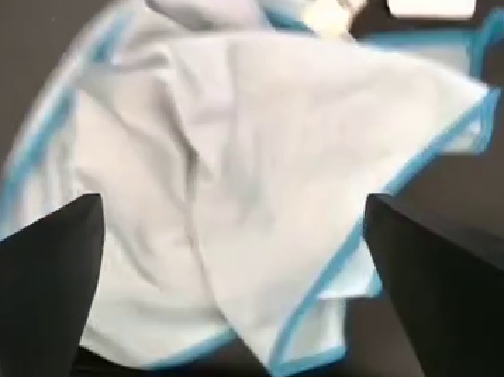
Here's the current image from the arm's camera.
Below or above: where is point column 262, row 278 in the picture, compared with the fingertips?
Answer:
below
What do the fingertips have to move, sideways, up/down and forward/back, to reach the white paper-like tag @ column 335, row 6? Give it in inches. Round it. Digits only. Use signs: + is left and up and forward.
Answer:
-3, +2, +6
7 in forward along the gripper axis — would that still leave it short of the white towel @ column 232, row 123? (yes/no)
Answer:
no
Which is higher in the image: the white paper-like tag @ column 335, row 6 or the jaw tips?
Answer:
the white paper-like tag @ column 335, row 6
